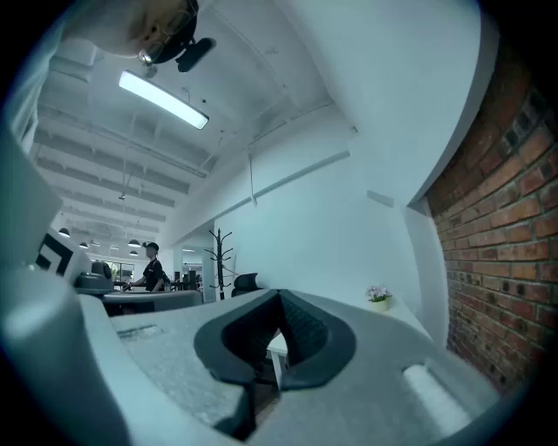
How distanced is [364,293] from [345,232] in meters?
0.554

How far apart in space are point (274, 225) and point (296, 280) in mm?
670

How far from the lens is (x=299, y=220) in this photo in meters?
1.391

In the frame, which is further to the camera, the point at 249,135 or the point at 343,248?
the point at 249,135

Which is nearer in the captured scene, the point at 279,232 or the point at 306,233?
the point at 306,233

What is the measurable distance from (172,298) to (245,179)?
2.083 m

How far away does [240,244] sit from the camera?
1810 mm

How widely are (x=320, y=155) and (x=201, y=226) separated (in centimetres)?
260.0

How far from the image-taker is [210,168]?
9.179 ft

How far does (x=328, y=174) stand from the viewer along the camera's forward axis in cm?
132.5

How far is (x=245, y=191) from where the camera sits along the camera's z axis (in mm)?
1923

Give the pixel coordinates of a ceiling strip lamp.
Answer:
(163, 100)

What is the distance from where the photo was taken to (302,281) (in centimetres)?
120.5

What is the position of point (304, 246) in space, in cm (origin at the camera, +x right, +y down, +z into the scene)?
(25.0, 23.5, 129.1)

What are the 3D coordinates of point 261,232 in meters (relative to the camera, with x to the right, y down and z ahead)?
(-0.234, 0.120, 1.646)

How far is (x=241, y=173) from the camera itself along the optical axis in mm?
2099

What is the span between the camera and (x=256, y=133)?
2.078 meters
